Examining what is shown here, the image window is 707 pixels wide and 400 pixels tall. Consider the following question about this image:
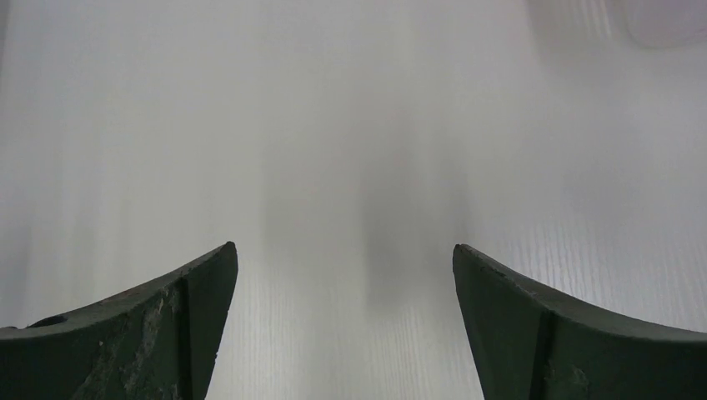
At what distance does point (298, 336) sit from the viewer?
270 mm

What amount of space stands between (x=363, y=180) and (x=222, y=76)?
17.2 cm

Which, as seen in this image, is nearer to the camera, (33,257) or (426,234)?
(426,234)

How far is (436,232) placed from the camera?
25.2 centimetres

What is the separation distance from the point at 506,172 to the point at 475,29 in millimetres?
111

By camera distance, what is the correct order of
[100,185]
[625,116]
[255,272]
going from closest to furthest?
[625,116], [255,272], [100,185]

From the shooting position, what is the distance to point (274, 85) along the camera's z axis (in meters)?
0.312

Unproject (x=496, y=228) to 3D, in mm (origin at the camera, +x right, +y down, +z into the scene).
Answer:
(95, 18, 241)

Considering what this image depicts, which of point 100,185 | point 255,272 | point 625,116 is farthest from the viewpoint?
point 100,185

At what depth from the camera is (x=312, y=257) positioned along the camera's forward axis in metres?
0.276

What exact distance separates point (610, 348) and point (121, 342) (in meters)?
0.092

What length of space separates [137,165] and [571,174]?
1.207 feet

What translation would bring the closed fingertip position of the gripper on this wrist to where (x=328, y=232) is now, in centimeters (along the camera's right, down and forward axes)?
(-1.5, 0.2, 12.7)

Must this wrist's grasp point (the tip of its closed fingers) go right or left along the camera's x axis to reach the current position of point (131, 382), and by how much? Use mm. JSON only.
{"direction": "left", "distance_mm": 44}

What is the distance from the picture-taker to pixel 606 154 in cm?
22.8

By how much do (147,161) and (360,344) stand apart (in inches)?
10.21

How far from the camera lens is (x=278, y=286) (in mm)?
281

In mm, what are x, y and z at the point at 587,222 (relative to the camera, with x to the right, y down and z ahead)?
(147, 12, 225)

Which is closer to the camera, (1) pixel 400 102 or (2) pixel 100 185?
(1) pixel 400 102

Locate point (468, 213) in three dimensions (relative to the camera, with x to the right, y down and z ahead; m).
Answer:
(0.079, 0.008, 0.248)

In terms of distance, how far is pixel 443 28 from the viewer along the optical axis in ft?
0.900

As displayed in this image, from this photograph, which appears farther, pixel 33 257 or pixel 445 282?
pixel 33 257

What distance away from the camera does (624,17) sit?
238mm

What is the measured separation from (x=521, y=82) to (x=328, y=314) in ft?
0.709

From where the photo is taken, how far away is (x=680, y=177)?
21.4 centimetres

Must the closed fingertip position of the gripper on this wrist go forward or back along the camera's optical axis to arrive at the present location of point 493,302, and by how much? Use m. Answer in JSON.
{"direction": "back", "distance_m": 0.041}

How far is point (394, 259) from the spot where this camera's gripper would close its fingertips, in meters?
0.115
